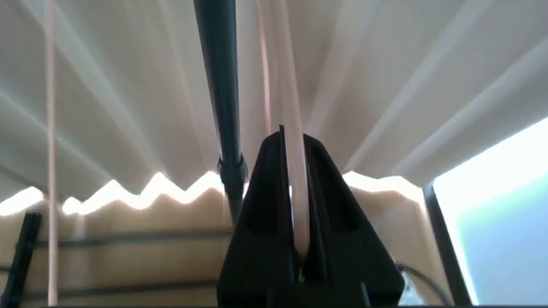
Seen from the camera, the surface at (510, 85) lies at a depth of 61.6 centimetres.
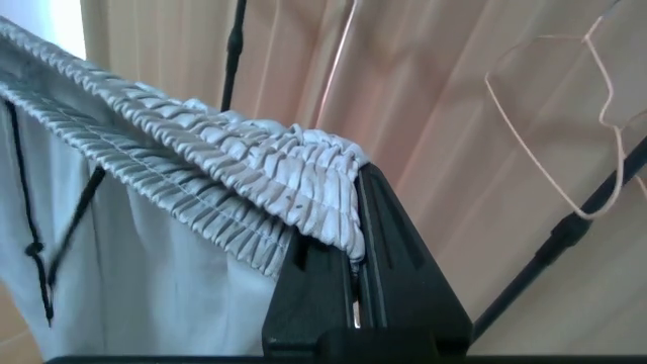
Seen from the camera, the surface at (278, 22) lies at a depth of 78.1 centimetres.
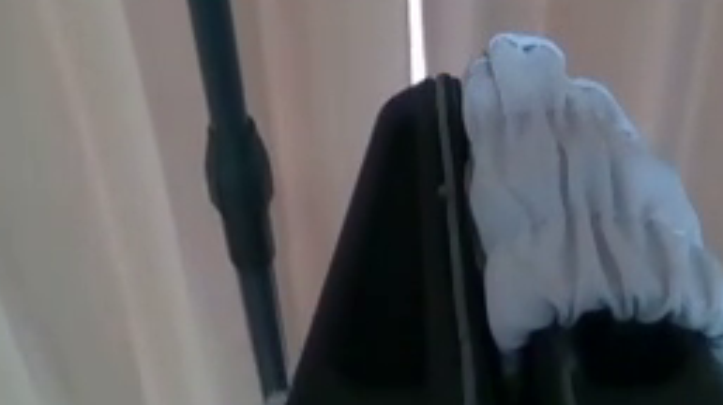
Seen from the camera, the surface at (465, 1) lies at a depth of 67.1 centimetres.
